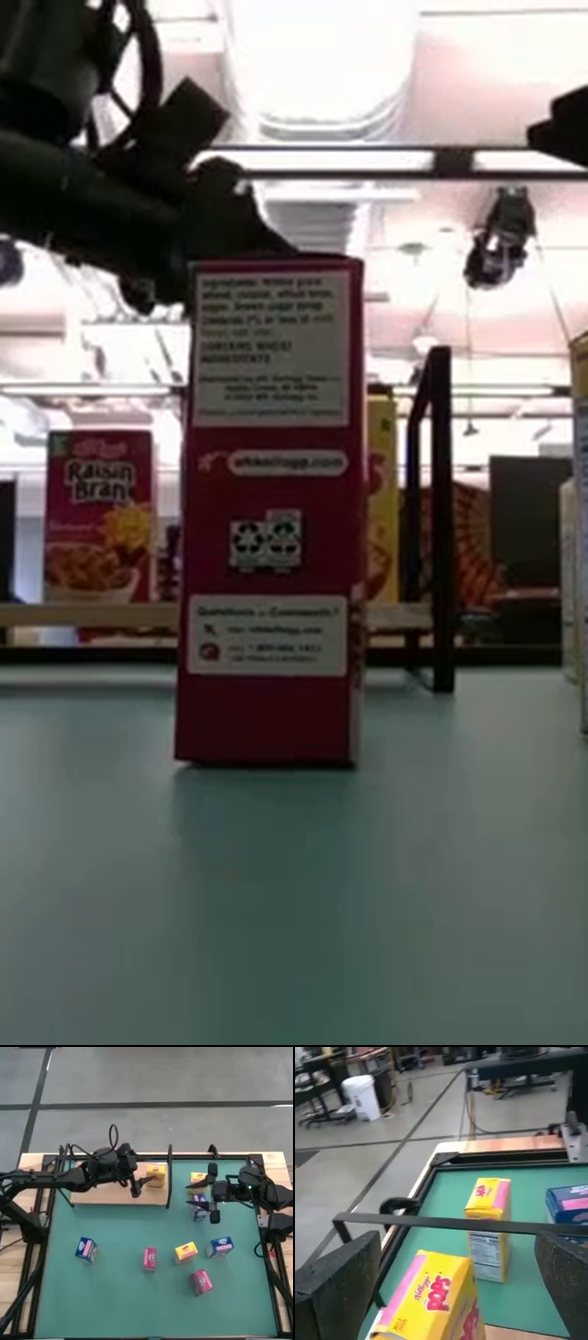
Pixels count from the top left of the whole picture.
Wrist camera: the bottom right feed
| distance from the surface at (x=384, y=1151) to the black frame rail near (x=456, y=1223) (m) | 2.89 |
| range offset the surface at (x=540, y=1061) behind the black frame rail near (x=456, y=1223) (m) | 0.62 |
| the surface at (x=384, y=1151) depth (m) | 2.96 |
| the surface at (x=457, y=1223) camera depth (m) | 0.19 |
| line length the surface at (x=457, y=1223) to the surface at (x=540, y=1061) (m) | 0.80 |
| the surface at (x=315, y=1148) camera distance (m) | 3.46 |
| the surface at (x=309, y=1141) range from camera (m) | 3.72 |
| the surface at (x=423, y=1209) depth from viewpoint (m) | 0.51 |
